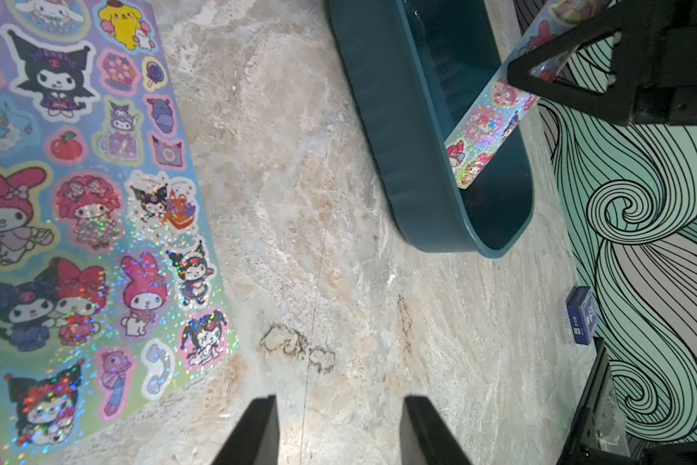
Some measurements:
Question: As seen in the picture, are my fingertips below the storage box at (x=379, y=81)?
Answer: Yes.

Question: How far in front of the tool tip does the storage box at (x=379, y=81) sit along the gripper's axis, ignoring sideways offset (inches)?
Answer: Roughly 7.9 in ahead of the tips.

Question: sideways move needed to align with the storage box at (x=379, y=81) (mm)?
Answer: It's 29 mm right.

